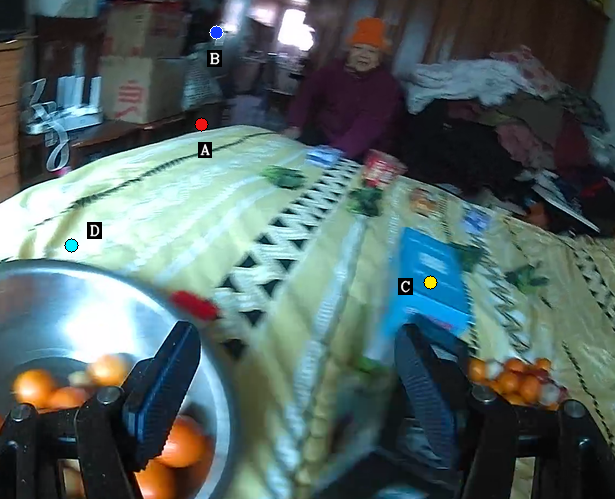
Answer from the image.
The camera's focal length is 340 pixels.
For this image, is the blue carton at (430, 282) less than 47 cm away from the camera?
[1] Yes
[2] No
[1]
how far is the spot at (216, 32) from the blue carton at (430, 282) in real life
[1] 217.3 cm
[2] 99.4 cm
[1]
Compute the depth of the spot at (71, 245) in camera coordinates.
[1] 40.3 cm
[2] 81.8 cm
[1]
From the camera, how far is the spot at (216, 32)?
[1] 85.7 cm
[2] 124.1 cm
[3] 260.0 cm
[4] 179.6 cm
[4]
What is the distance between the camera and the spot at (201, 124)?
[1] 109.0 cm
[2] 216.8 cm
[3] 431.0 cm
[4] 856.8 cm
[2]
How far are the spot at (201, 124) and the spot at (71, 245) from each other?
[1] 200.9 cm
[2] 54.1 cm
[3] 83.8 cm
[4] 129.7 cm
[1]
